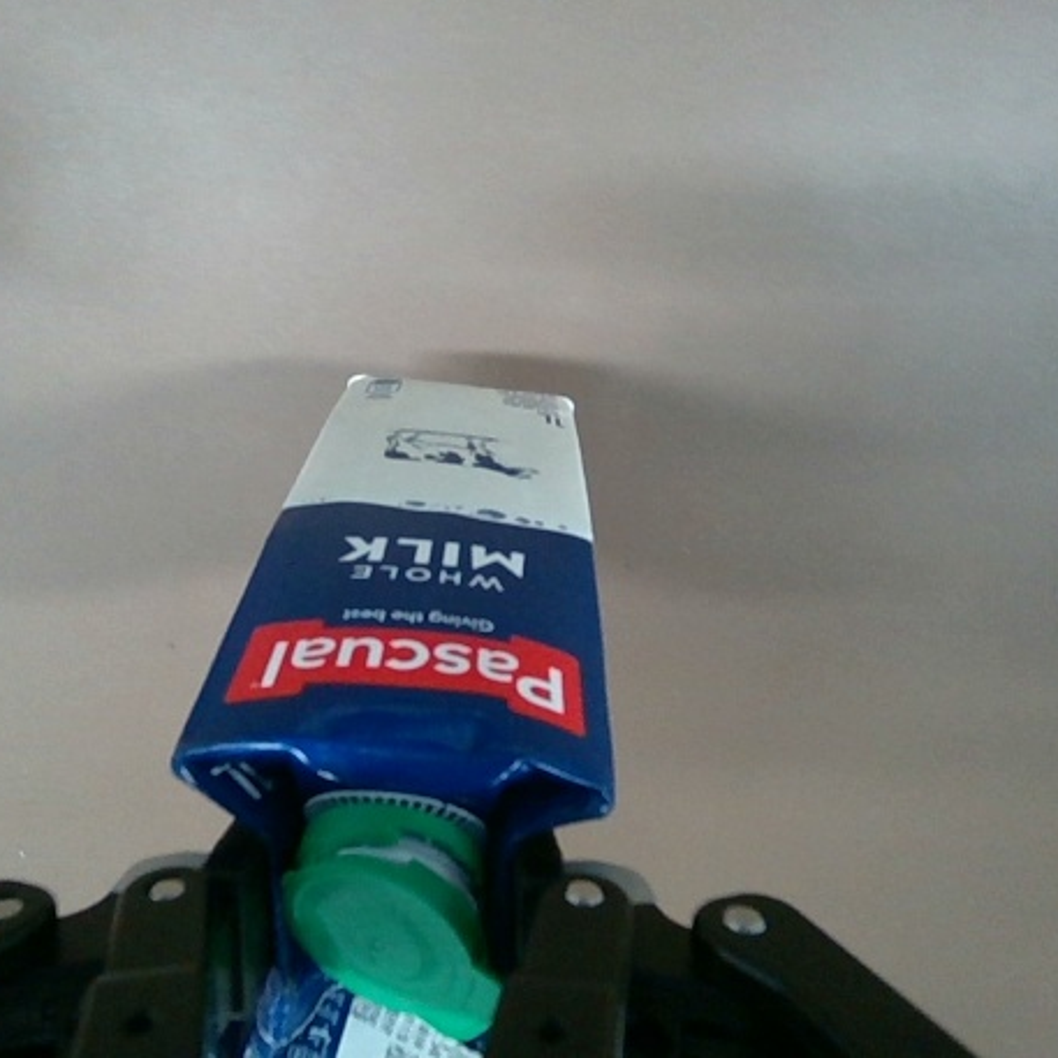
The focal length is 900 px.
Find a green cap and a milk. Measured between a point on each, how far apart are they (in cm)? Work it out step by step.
Green cap: pixel (390, 936), depth ≈ 11.8 cm
Milk: pixel (413, 642), depth ≈ 14.0 cm
Difference across the image ≈ 3.6 cm
Depth difference = 14.0 - 11.8 = 2.2 cm
Total distance = √(difference across the image² + depth difference²) = √(3.6² + 2.2²) = 4.2 cm
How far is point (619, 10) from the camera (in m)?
0.32
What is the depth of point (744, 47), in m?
0.33
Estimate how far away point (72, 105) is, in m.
0.34
